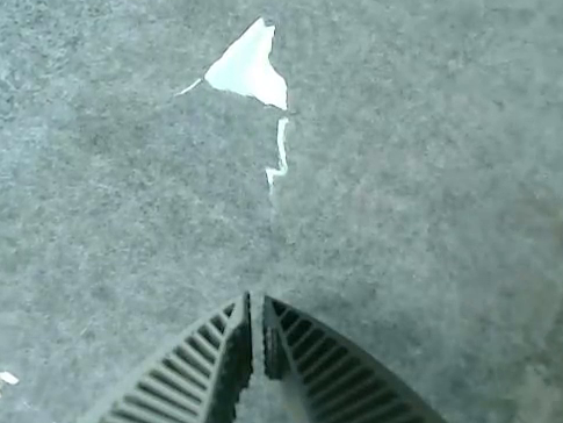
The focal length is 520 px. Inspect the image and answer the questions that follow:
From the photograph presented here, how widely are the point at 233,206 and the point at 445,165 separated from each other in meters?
0.07

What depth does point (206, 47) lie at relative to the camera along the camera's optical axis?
7.03 inches

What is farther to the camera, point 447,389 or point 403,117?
point 403,117

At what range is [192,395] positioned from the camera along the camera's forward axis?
0.09m

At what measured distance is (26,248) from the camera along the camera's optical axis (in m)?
0.16

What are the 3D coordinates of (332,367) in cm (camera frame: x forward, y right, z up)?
(10.1, 1.0, -3.0)

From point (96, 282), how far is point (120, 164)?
37 millimetres

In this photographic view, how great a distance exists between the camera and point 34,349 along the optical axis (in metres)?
0.15

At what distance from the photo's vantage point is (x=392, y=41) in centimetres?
18.0

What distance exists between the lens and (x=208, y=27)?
0.18 metres

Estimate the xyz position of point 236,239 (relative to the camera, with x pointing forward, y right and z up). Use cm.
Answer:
(15.9, -1.4, -0.9)

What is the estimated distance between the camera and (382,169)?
166 millimetres

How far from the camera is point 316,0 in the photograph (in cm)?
18.4

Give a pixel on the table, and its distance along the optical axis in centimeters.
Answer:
(467, 155), 16.7 centimeters

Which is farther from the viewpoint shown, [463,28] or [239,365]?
[463,28]

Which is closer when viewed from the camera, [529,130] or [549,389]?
[549,389]

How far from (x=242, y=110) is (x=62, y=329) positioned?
8.6cm

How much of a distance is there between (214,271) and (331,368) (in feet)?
0.21
